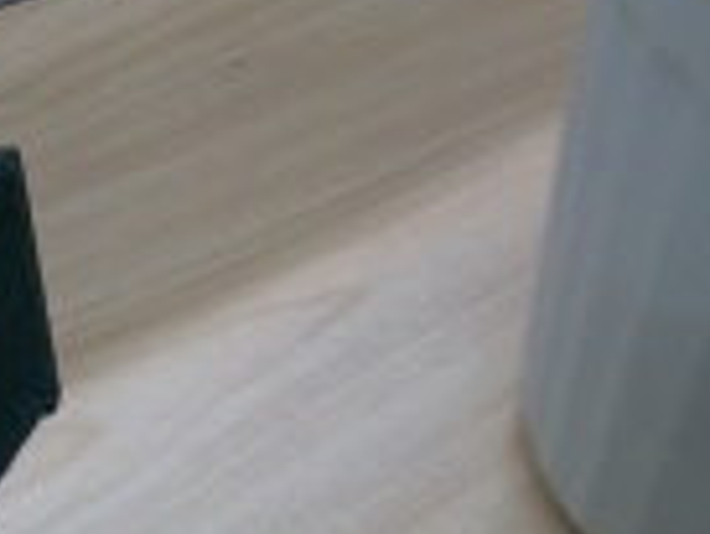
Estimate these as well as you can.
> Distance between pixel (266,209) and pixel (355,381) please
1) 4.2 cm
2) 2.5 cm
1
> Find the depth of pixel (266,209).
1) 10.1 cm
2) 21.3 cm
2
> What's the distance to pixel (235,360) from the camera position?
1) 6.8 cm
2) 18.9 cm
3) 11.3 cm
2
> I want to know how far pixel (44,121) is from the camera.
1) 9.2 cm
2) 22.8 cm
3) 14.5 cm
2
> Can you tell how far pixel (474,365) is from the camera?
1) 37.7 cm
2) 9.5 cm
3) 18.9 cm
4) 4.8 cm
3
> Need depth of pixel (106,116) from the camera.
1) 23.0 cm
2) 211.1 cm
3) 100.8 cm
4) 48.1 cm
1
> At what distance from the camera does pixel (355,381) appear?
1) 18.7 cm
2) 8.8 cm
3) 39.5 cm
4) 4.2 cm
1
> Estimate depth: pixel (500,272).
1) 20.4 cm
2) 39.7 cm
1
